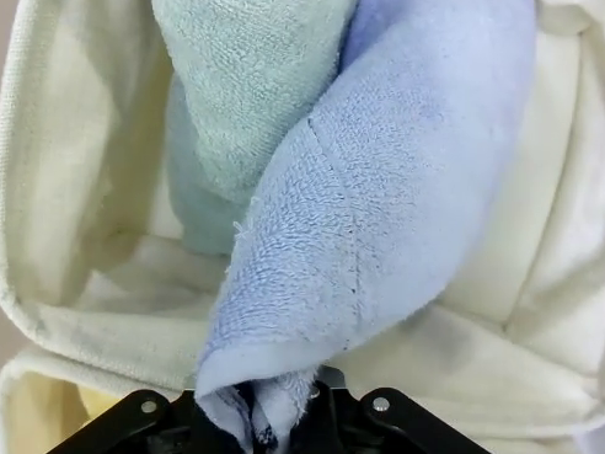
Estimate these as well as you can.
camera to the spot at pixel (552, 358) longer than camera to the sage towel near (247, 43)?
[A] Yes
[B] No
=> A
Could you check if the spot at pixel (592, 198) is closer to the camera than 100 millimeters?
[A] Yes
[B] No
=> B
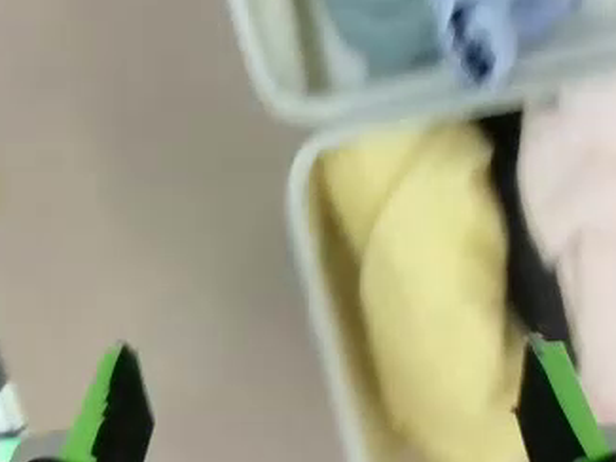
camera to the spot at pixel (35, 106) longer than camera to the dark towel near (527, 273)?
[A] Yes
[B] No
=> A
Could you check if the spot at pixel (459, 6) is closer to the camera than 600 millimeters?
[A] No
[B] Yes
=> B
